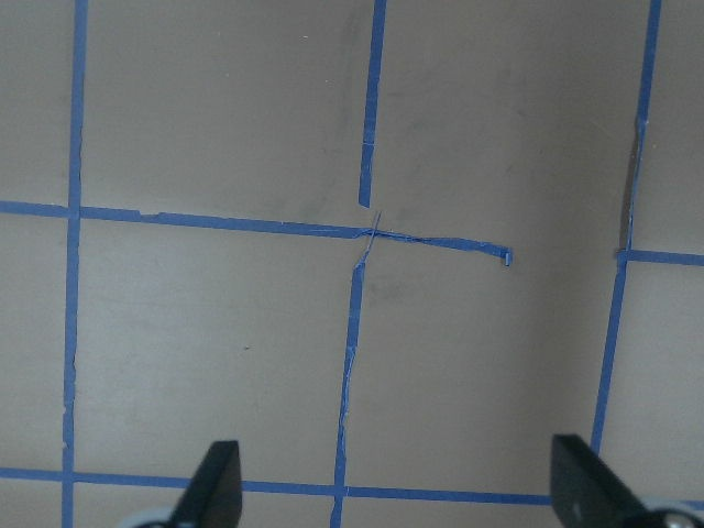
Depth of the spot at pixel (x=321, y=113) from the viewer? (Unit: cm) Maybe 43.2cm.
